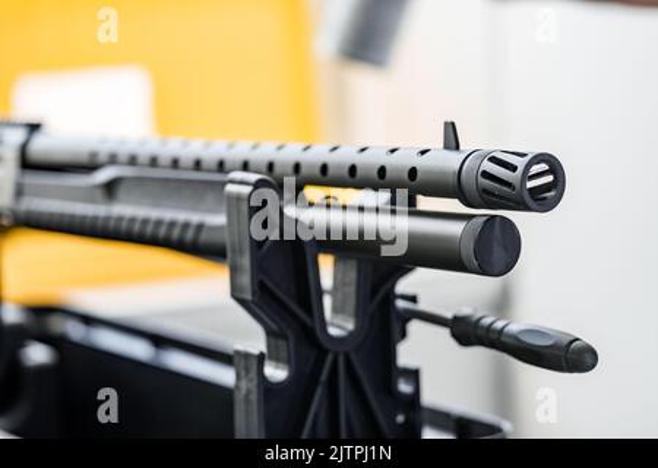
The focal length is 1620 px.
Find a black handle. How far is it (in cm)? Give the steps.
Location: (525, 342)
Edge pixels: (451, 323), (597, 361)
Apparent span = √((597 - 451)² + (361 - 323)²) = 151 px
Actual span ≈ 9.5 cm
Distance = focal length · actual span / apparent span = 1620 · 9.5 / 151 = 101.9 cm
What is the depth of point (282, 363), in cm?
111.5
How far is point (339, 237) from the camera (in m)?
1.083
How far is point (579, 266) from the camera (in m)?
1.155
